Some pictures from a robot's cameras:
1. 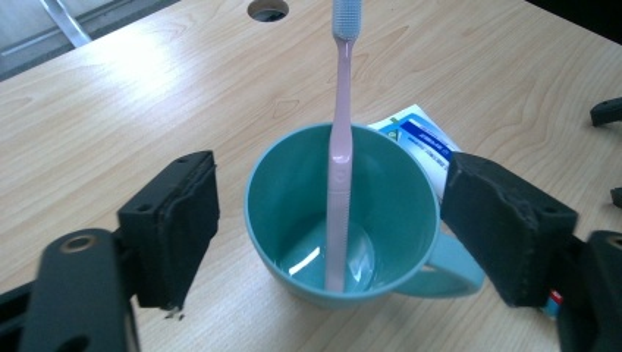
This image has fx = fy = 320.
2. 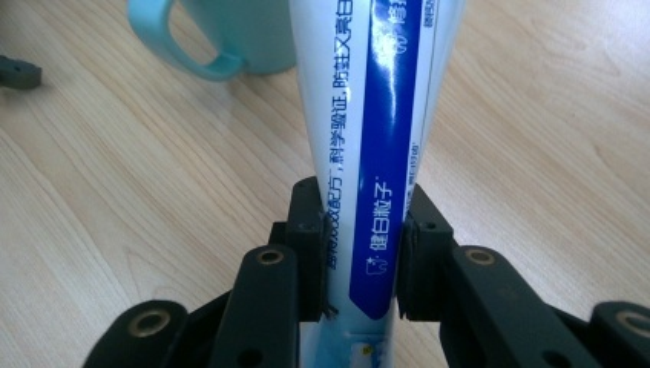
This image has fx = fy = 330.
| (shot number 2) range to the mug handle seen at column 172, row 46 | 140mm. |
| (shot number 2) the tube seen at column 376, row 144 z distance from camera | 74mm. |
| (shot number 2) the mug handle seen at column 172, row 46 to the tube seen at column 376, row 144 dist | 112mm. |
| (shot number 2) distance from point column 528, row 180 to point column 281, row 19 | 163mm. |
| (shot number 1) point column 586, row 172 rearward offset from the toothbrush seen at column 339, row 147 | 113mm. |
